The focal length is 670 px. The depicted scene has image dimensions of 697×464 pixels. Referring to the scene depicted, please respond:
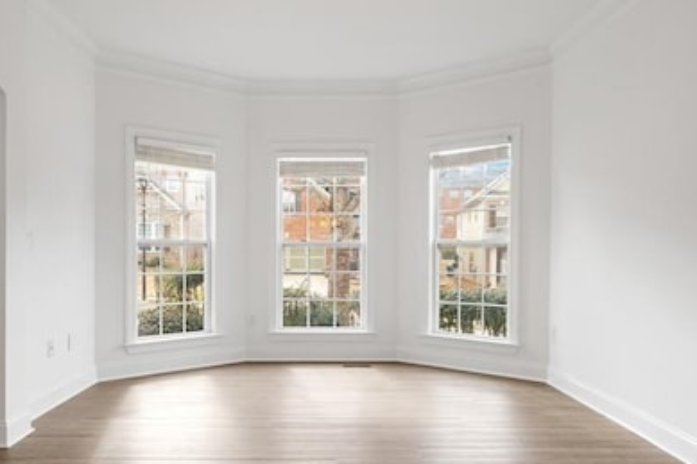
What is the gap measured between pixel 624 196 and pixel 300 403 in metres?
2.65

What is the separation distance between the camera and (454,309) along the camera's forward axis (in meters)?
6.40

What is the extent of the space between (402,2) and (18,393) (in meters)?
3.52

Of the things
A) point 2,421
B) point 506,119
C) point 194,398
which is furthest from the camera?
point 506,119

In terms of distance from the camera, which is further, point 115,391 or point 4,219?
point 115,391

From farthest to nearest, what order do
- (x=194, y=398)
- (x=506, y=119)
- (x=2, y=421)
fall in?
(x=506, y=119), (x=194, y=398), (x=2, y=421)

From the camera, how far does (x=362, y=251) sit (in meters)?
6.71

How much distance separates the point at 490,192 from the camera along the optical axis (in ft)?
20.2

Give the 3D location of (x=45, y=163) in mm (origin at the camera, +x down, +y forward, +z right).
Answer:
(-472, 4607, -2105)

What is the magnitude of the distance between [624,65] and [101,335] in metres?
4.50

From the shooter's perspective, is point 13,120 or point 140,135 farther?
point 140,135

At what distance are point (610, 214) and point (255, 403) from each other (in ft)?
9.26

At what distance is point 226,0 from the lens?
14.9 feet

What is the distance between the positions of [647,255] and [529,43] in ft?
7.41

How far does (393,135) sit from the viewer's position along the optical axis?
22.0 ft

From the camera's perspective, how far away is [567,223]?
17.6 ft

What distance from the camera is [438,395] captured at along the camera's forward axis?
5.21 meters

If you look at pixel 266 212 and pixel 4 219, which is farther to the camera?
pixel 266 212

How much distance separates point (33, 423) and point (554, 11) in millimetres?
4521

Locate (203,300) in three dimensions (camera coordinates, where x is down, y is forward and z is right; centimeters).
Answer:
(65, 636, -139)

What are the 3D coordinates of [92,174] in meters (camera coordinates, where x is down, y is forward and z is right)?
(-0.48, 5.57, -2.15)

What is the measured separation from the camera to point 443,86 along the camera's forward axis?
6.39 metres

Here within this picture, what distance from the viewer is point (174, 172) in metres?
6.21
